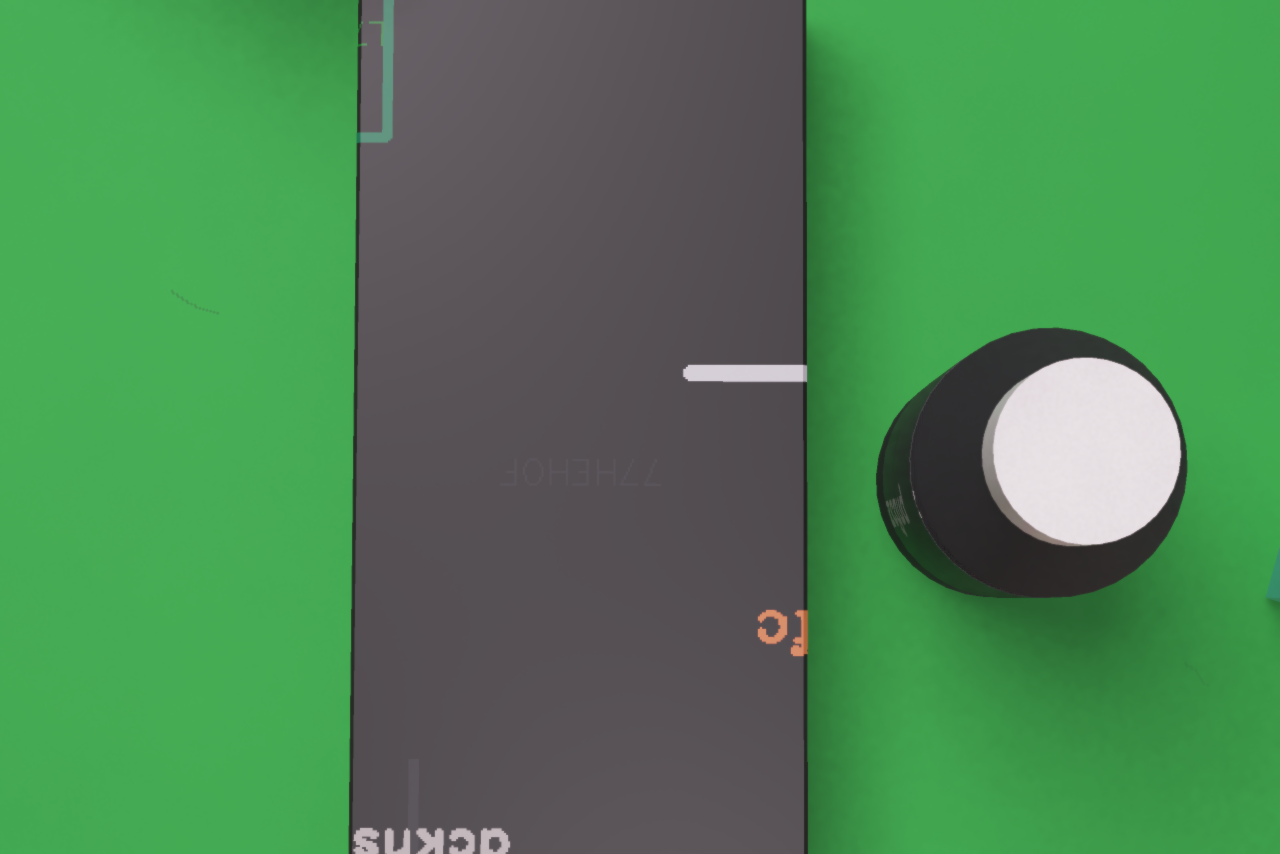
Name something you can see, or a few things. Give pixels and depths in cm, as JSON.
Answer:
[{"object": "bottle", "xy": [1034, 468], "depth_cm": 38.1}]

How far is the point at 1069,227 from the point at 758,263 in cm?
7.7

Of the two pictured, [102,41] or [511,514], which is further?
[102,41]

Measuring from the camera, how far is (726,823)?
0.446 m

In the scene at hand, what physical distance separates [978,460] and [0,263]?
0.214 m

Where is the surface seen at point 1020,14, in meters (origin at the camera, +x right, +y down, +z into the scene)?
(0.079, -0.086, 0.494)

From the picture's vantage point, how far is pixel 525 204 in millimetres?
454

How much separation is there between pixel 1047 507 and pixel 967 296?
0.116 metres

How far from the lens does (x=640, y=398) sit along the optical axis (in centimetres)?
45.2

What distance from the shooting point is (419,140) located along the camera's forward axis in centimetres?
45.5

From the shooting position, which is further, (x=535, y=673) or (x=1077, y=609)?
(x=1077, y=609)

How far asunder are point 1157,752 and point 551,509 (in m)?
0.136

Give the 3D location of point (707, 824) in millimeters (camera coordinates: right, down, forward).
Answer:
(13, 74, 446)

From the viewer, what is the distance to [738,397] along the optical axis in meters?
0.452

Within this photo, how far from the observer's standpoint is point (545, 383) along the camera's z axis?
452mm

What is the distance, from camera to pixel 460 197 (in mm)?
454

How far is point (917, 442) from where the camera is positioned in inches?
16.37
